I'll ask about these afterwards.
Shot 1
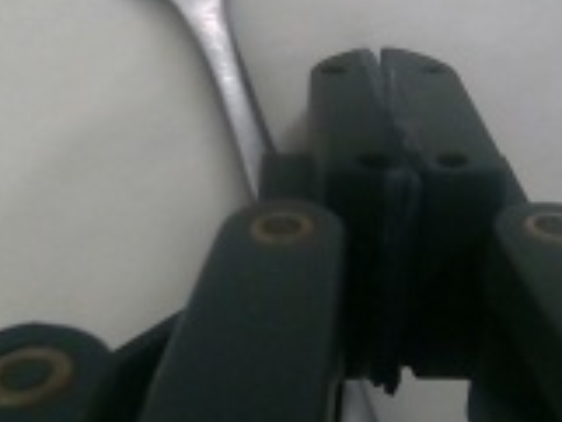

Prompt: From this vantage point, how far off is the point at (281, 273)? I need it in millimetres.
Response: ~71 millimeters

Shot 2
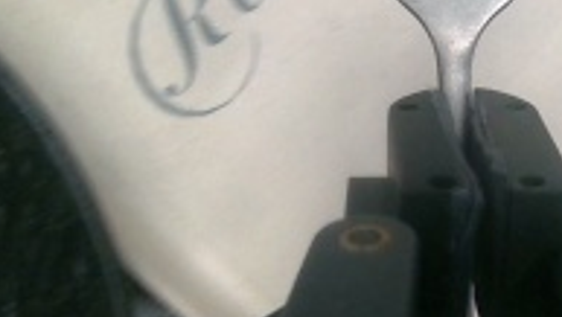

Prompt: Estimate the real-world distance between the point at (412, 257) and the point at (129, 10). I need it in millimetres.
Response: ~109 millimeters

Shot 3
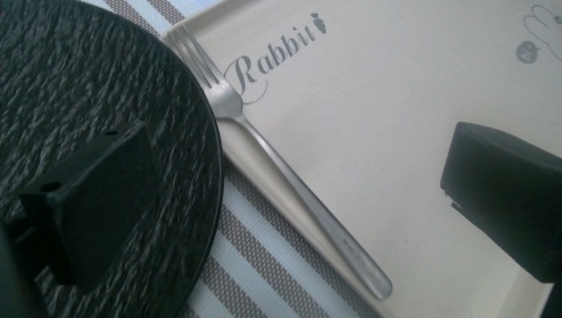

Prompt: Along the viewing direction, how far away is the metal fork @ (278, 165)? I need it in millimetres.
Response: ~170 millimeters

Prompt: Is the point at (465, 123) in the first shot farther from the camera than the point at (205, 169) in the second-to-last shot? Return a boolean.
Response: False

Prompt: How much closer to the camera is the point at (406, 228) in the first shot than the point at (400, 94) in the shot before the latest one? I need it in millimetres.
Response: 76 millimeters

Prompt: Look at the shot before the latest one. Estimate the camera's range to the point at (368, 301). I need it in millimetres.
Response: ~68 millimeters

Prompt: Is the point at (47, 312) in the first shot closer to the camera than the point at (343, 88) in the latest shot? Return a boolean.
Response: True

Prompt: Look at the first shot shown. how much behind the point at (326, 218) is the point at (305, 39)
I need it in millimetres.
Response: ~28 millimeters

